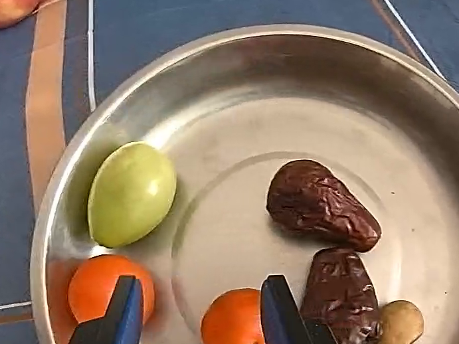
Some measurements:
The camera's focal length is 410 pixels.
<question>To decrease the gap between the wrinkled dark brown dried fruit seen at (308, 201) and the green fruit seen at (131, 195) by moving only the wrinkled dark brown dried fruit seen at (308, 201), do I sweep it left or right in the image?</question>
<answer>left</answer>
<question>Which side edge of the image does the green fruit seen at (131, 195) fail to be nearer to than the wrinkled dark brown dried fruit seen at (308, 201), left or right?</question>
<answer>right</answer>
